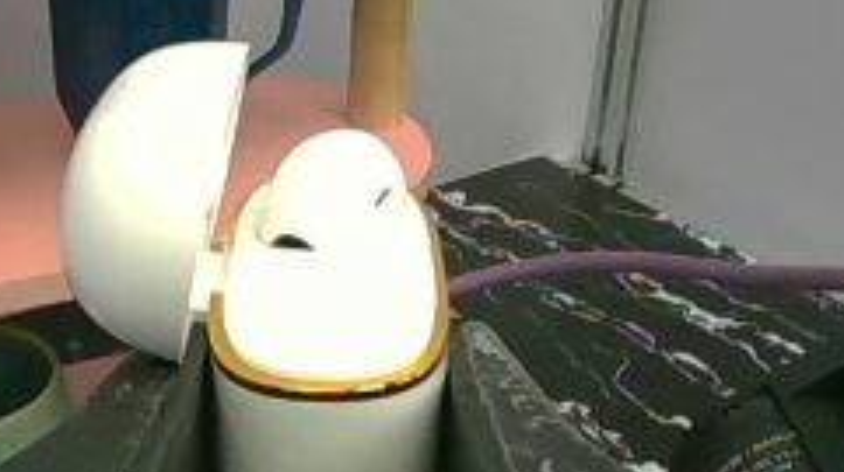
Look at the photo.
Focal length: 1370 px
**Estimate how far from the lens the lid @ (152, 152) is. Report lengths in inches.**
Roughly 4.8 inches.

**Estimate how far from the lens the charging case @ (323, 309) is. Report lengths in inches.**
Roughly 4.8 inches.

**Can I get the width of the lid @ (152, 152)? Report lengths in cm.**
Maybe 1.4 centimetres.

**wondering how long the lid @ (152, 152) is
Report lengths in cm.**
close to 2.9 centimetres

